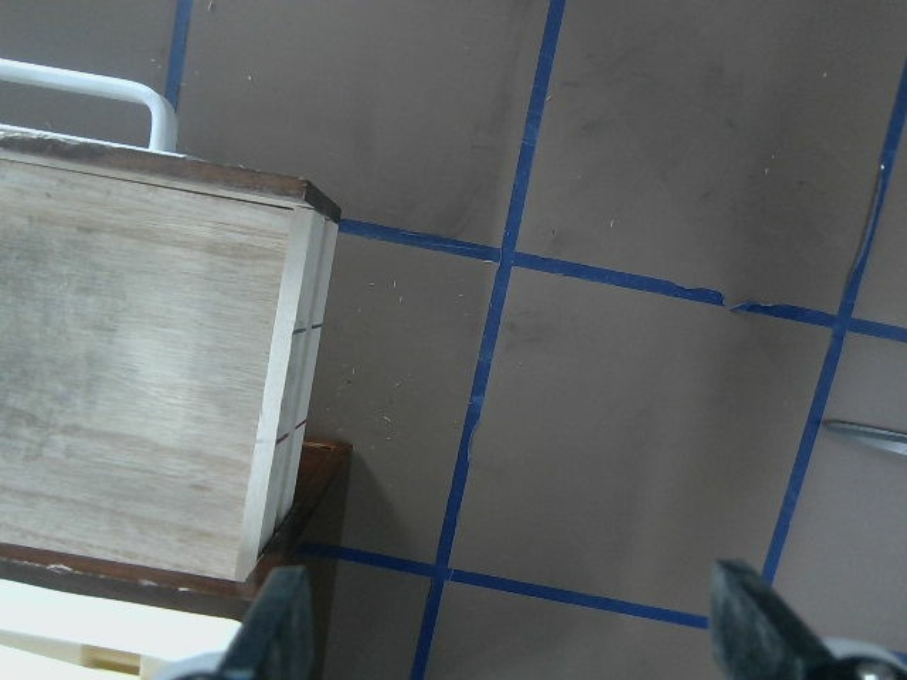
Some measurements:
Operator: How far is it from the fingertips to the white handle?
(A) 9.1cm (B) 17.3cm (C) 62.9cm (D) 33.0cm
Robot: (D) 33.0cm
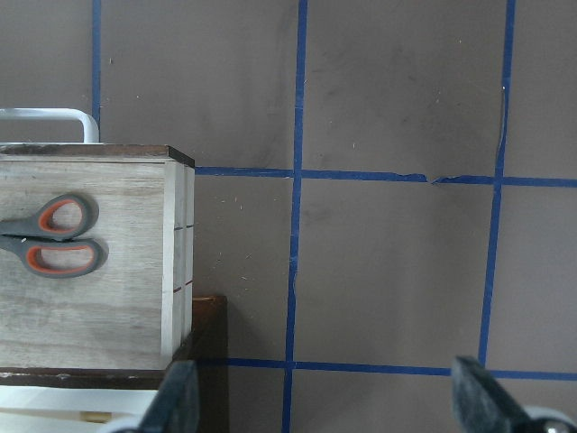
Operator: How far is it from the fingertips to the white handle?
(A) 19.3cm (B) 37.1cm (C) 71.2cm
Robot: (B) 37.1cm
